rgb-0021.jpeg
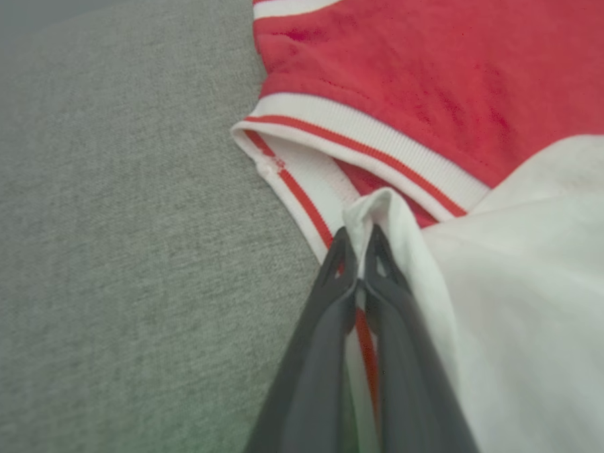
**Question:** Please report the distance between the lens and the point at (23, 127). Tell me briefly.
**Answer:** Approximately 0.149 m.

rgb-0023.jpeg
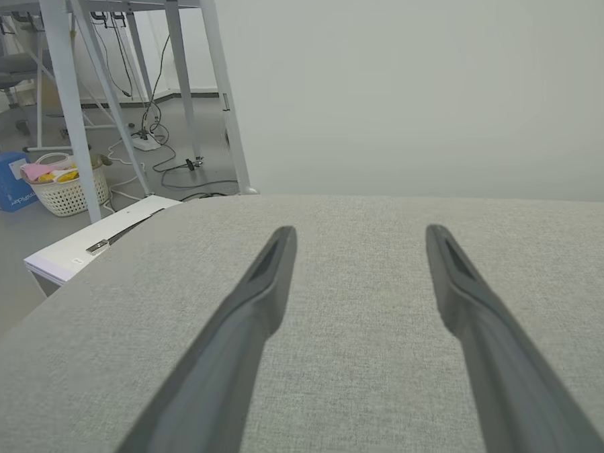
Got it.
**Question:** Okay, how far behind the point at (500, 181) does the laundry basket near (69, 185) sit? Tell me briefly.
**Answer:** Just about 0.698 m.

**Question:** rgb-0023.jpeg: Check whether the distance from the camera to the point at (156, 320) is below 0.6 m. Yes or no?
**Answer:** Yes.

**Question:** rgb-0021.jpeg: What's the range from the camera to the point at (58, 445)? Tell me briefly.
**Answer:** Roughly 0.089 m from the viewpoint.

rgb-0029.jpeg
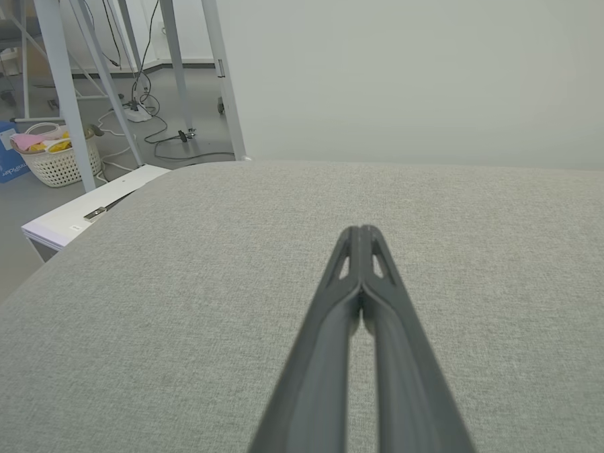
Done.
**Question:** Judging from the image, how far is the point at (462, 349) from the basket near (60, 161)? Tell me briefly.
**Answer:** It's about 1.507 m.

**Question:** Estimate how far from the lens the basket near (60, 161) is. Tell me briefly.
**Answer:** It's roughly 1.299 m from the lens.

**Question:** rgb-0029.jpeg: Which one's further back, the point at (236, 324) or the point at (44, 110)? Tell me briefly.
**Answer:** The point at (44, 110) lies farther out.

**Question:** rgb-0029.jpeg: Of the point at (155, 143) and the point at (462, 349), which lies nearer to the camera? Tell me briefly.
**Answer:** Pretty sure it's the point at (462, 349).

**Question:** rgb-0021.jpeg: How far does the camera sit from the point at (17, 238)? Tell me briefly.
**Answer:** Roughly 0.121 m from the viewpoint.

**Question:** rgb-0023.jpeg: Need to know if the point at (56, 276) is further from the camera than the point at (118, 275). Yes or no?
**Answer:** Yes.

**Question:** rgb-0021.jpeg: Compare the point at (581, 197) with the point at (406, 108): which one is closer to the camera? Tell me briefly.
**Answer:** Pretty sure it's the point at (581, 197).

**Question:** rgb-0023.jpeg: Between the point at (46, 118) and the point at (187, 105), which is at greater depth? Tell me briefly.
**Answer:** The point at (46, 118) is deeper.

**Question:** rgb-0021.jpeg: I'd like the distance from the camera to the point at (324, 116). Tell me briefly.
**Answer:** Approximately 0.106 m.

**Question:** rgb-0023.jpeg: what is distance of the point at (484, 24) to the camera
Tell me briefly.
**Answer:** I'd say 0.481 m.

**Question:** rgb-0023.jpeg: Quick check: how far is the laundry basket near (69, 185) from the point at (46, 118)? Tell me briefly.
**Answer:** I'd say 1.494 m.

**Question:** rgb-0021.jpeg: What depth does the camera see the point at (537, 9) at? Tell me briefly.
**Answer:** Depth: 0.120 m.

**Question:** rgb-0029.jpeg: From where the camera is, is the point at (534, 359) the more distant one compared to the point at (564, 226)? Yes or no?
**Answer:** No.

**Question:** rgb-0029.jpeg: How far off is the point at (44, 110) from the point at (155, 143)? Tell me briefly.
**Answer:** approx 1.073 m

